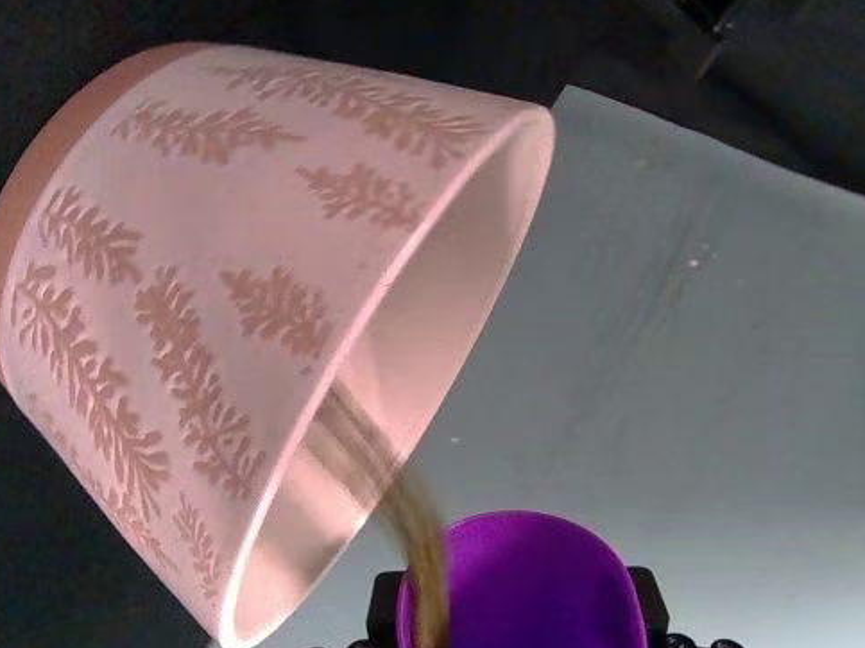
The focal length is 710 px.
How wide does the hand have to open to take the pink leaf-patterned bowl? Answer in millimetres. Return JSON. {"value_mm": 92}
